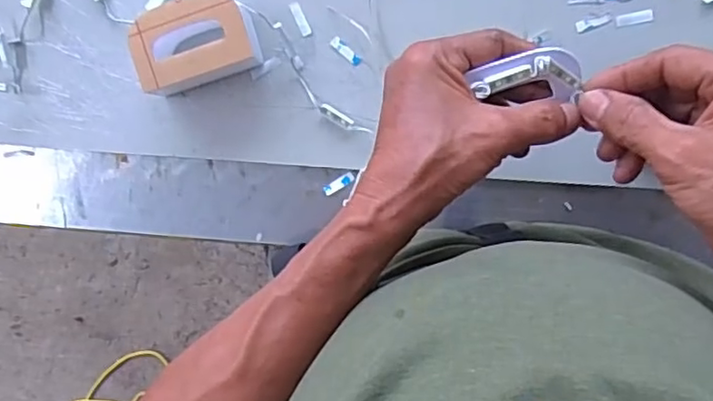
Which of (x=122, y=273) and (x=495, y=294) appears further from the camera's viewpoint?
(x=122, y=273)

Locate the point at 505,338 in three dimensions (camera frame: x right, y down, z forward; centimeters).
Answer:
(6.4, 5.9, 26.5)

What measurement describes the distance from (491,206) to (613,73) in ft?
0.509

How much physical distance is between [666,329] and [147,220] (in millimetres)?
370

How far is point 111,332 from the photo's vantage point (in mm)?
1295

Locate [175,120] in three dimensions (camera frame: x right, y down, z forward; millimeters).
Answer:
(-139, -62, 469)

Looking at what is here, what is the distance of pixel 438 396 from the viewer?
0.255m

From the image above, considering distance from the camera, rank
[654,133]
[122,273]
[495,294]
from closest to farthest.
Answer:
1. [495,294]
2. [654,133]
3. [122,273]

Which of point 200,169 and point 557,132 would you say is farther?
point 200,169

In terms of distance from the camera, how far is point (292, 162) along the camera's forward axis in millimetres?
474

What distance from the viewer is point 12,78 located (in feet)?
1.526

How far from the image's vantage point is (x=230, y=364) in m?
0.315

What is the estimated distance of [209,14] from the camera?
1.361ft

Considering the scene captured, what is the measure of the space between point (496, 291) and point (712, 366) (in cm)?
9.1

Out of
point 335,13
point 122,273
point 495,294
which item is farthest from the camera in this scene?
point 122,273

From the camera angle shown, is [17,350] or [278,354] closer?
[278,354]

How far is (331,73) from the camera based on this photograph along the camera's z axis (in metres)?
0.458

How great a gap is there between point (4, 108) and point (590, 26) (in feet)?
1.454

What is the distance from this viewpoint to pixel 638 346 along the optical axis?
257 millimetres

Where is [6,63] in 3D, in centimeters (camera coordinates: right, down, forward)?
(-26.8, -10.5, 46.4)

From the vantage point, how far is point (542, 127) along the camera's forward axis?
13.19 inches

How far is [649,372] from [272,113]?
0.315 meters

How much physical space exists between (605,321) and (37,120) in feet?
1.403
